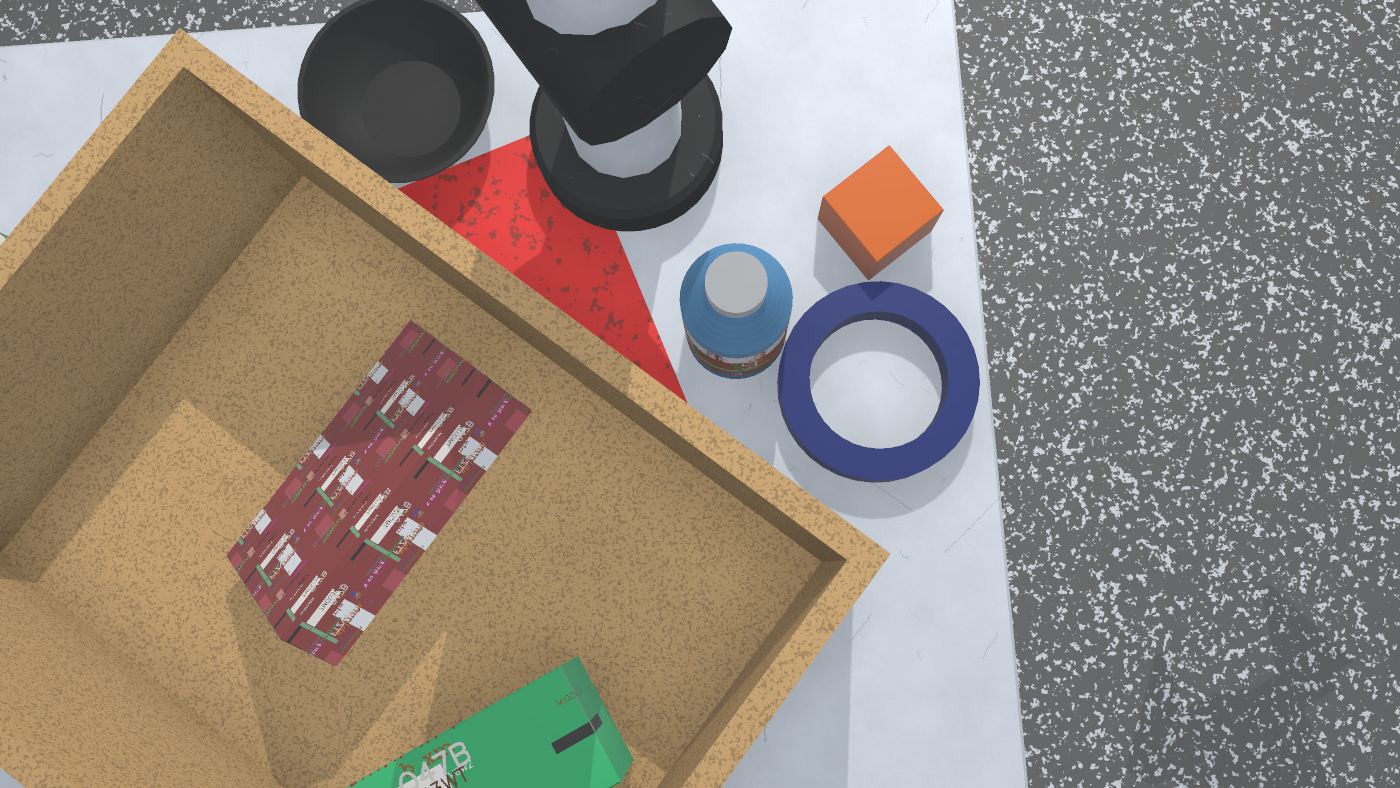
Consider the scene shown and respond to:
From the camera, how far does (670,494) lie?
2.399 feet

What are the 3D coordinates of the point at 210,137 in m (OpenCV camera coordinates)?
(-0.245, -0.128, 0.652)

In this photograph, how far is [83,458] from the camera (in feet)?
2.437

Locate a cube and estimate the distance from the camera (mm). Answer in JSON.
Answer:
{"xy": [879, 212], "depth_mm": 705}

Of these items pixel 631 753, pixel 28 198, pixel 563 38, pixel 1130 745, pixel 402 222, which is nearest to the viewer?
pixel 563 38

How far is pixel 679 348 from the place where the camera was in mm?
745

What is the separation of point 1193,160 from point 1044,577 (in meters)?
0.474

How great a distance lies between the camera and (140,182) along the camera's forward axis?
0.625 meters

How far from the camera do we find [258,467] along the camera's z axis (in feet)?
2.426

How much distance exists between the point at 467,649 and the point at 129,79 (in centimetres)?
39.3

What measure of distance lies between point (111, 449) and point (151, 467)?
0.026m

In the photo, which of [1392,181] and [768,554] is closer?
[768,554]

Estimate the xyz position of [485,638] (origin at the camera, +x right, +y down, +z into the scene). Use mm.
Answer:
(-119, 136, 723)

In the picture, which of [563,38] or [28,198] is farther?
[28,198]

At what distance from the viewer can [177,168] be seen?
64.4 centimetres

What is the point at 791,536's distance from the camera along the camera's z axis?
27.46 inches

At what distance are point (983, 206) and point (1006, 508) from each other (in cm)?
32.2

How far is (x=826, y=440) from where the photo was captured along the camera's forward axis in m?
0.712
